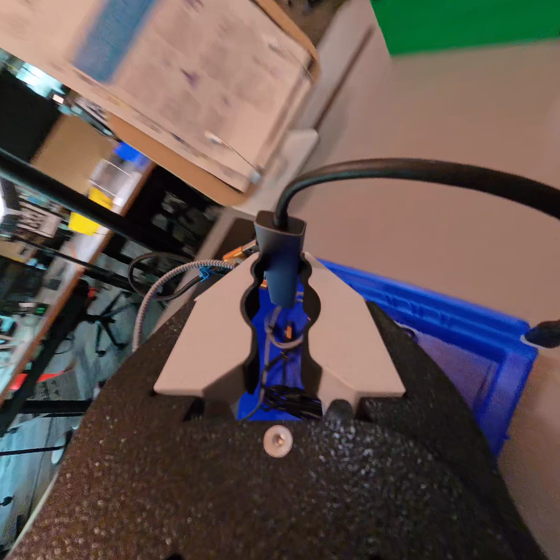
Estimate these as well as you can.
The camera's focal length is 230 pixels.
Prompt: Depth of the surface at (x=501, y=550) from the viewer? Use a full sentence.
Response: Along the camera's viewing axis, the surface at (x=501, y=550) is 3.8 centimetres out.

Prompt: I'm trying to figure out if the dark blue-grey hub at (x=280, y=239) or the blue bin at (x=424, y=306) is closer to the camera. Which? Use a full sentence.
Response: For the dark blue-grey hub at (x=280, y=239) versus the blue bin at (x=424, y=306), closer to the camera is the dark blue-grey hub.

Prompt: What distance is there between the blue bin at (x=424, y=306) and the dark blue-grey hub at (x=280, y=239)? Use a full sentence.
Response: distance from the blue bin at (x=424, y=306) to the dark blue-grey hub at (x=280, y=239) is roughly 16.1 centimetres

Prompt: Checking: how far is the surface at (x=100, y=338) from my camera right now? Use a full sentence.
Response: The surface at (x=100, y=338) has a depth from the camera of 248.7 centimetres.

Prompt: Figure out the depth difference between the surface at (x=330, y=242) and the closer surface at (x=540, y=259)
Use a full sentence.
Response: How much farther the surface at (x=330, y=242) is than the surface at (x=540, y=259) from the camera: 15.4 centimetres.

Prompt: Which of the surface at (x=110, y=510) and the surface at (x=230, y=230) is at the greater distance from the camera? Use a full sentence.
Response: Comparing the surface at (x=230, y=230) and the surface at (x=110, y=510), the more distant object is the surface at (x=230, y=230).

Prompt: Tell me the distance from the viewpoint to the surface at (x=197, y=177). Use a full sentence.
Response: From the viewpoint of this photo, the surface at (x=197, y=177) is 37.2 centimetres away.

